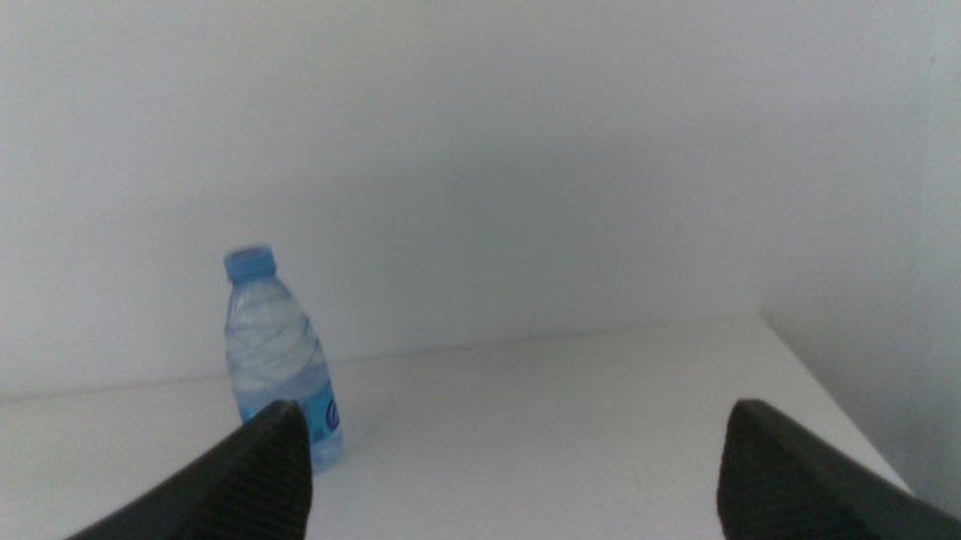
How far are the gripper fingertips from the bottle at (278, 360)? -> roughly 37.3 cm
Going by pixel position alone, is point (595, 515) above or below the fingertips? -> below
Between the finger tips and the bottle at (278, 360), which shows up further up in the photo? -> the bottle at (278, 360)
